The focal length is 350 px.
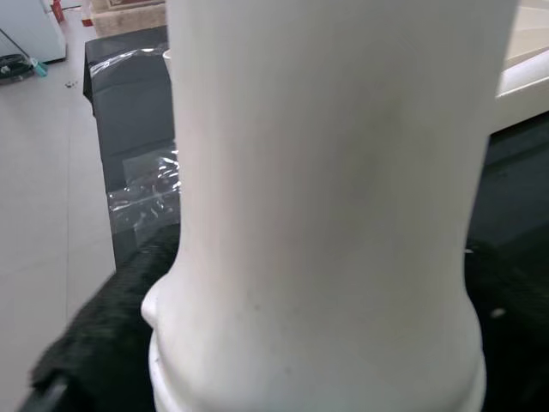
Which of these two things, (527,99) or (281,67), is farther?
(527,99)

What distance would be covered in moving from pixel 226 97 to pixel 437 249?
0.148 feet

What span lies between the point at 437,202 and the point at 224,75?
0.132ft

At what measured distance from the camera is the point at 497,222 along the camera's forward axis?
22.3 cm

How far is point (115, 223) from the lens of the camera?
0.26 metres

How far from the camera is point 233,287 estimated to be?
0.199 ft

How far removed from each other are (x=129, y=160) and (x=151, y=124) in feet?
0.23

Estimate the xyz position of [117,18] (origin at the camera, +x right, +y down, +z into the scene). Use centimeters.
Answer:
(-48.4, -57.3, 105.0)

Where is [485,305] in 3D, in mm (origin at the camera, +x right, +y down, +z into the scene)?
(41, 20, 68)

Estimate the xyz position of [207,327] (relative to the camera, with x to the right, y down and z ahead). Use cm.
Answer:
(-1.2, 2.2, 6.2)

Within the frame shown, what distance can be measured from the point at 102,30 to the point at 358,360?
1.27 m

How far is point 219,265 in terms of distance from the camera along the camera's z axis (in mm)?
62

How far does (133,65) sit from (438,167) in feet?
2.00

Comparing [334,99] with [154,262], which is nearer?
[334,99]

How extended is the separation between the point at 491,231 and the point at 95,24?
120.5 cm

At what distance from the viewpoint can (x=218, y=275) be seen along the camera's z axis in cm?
6.2

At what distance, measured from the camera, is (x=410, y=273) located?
61mm

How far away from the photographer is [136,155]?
33.9cm

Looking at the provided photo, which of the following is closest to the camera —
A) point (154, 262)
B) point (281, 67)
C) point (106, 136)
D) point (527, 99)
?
point (281, 67)

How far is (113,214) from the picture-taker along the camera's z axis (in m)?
0.27

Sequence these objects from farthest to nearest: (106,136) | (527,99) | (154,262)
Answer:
(106,136) → (527,99) → (154,262)

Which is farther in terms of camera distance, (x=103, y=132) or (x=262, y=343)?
(x=103, y=132)

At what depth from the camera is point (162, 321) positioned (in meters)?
0.07
